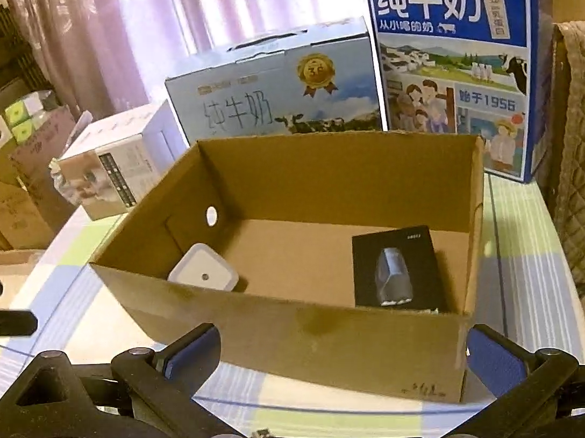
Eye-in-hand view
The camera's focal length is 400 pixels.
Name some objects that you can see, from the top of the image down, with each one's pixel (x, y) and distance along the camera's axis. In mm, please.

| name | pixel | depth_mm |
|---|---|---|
| light blue milk carton | [321, 77] | 472 |
| white cardboard box | [117, 160] | 541 |
| open cardboard box | [285, 212] | 503 |
| small black box | [398, 269] | 364 |

